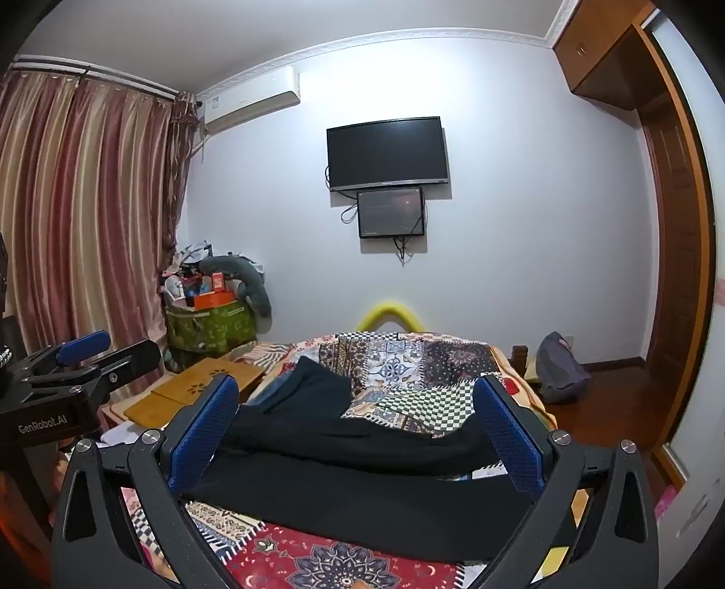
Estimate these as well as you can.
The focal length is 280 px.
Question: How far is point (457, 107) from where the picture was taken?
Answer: 4.6 feet

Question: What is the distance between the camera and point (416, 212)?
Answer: 5.1 feet

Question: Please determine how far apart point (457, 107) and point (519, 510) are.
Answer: 6.4 feet

